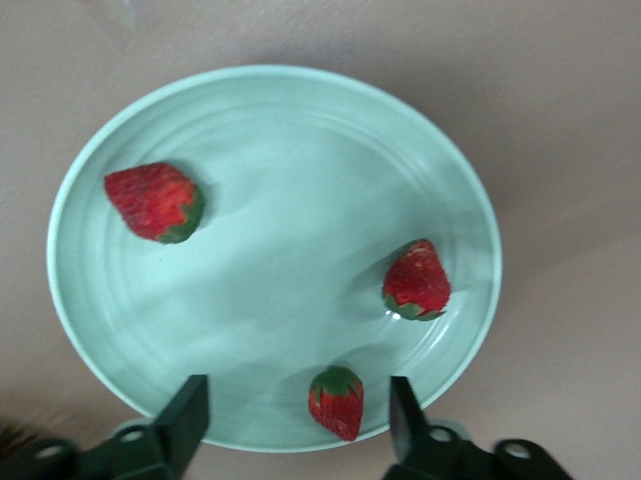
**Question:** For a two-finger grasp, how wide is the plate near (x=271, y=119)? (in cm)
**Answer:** 19.0 centimetres

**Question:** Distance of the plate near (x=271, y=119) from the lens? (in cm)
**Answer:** 15.8 centimetres

